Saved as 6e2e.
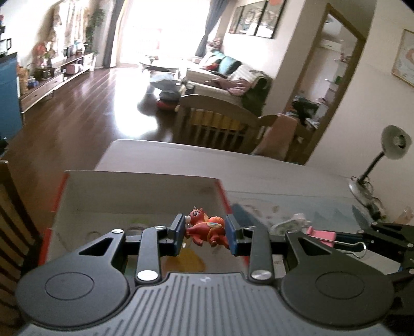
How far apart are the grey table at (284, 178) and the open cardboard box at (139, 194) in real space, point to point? around 0.501 m
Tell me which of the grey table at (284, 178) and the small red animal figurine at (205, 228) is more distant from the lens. the grey table
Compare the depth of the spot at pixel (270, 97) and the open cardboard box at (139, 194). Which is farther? the spot at pixel (270, 97)
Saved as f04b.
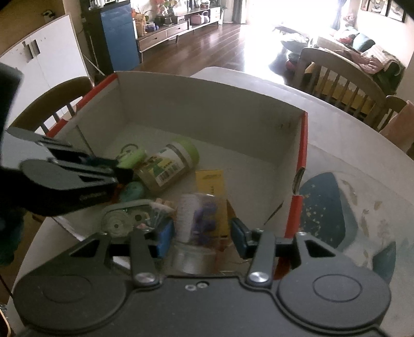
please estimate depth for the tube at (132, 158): around 0.229 m
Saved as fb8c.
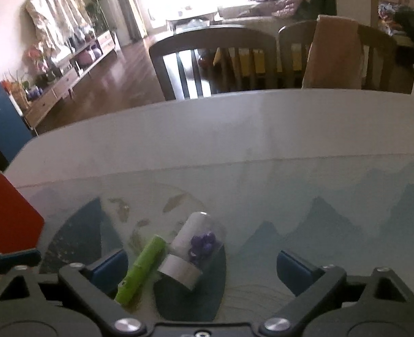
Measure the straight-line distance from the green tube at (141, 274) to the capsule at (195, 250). around 0.067 m
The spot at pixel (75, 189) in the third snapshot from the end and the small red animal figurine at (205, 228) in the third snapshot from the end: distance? around 0.276 m
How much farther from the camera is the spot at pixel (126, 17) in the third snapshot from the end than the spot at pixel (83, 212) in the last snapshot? 2.811 m
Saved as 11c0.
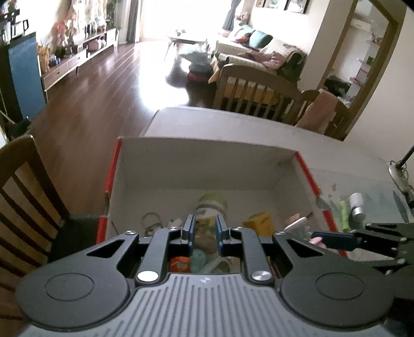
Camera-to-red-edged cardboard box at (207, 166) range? around 0.304 m
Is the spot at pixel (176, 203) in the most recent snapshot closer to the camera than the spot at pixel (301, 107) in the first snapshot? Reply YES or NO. YES
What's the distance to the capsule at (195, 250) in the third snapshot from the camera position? around 0.212 m
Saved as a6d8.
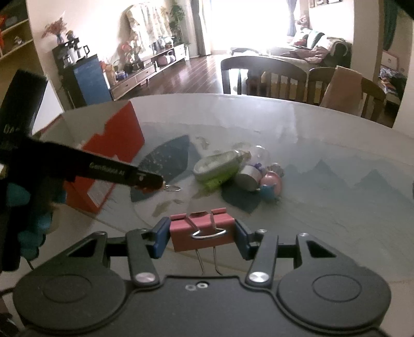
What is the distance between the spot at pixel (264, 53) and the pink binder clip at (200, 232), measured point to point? around 3.174 m
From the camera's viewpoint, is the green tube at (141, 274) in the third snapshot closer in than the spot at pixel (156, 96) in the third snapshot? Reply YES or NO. YES
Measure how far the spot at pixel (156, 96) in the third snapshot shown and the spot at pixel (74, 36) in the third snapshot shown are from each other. around 2.135 m
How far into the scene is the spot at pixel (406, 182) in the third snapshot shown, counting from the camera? around 0.254 m
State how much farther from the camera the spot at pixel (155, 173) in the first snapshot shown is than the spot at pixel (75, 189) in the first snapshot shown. around 0.195 m
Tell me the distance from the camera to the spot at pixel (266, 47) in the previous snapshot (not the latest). around 2.047 m
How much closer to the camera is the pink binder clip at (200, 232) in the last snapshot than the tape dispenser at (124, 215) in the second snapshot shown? 0.091 m
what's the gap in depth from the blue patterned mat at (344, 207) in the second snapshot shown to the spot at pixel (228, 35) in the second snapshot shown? around 2.491 m
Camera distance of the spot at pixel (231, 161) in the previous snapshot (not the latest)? around 0.303 m
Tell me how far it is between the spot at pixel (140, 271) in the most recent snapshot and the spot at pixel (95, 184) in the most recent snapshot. around 0.286 m
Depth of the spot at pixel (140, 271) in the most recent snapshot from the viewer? around 0.060 m
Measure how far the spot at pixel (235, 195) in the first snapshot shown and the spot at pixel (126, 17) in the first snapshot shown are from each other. around 4.919 m
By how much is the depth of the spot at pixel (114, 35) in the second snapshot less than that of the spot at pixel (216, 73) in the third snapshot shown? 0.843 m
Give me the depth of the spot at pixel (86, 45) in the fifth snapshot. around 1.641 m
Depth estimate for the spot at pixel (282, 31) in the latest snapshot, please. around 3.244 m
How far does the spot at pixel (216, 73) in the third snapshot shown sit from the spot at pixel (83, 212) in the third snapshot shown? around 2.195 m
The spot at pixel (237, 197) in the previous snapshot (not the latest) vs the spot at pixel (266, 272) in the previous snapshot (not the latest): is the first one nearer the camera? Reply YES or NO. NO
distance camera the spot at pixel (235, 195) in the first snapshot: around 0.514 m
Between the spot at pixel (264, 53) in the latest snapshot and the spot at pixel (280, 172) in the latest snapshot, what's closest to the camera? the spot at pixel (280, 172) in the latest snapshot
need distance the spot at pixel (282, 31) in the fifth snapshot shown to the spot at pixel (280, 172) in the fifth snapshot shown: around 4.777 m
